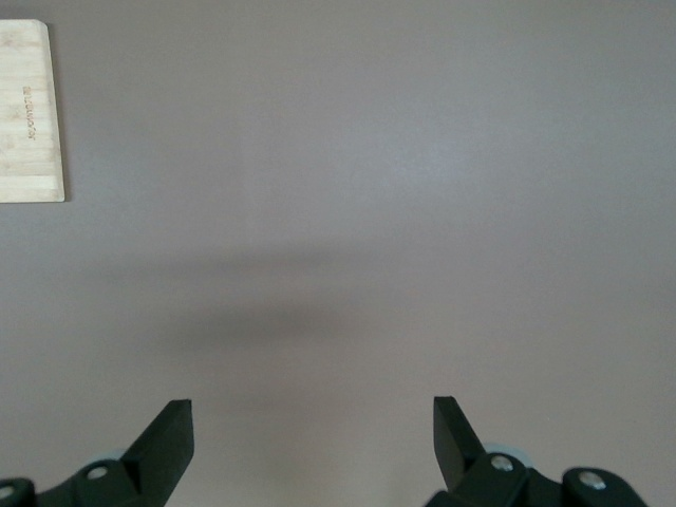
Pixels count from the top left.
Input: Say whether the spot at pixel column 154, row 361 is located less than 90 centimeters from the camera that shot this.
1. No
2. Yes
Output: 2
Input: Depth to the spot at pixel column 399, row 467, please.
1. 62.4 centimeters
2. 110.5 centimeters
3. 195.8 centimeters
Output: 1
Input: Camera distance of the spot at pixel column 534, row 199?
1. 118.5 centimeters
2. 81.8 centimeters
3. 56.4 centimeters
4. 38.9 centimeters
Output: 3
